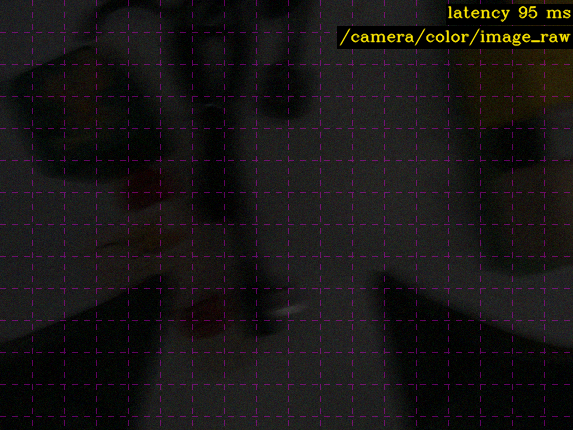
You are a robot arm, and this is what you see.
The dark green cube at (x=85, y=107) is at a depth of 17.4 centimeters.
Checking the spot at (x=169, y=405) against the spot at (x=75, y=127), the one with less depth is the spot at (x=75, y=127).
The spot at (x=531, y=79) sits 18.1 centimeters from the camera.
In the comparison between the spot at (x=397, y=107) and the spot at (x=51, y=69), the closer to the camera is the spot at (x=51, y=69).
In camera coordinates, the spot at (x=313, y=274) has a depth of 27.0 centimeters.
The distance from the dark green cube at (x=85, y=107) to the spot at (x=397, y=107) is 21.0 centimeters.
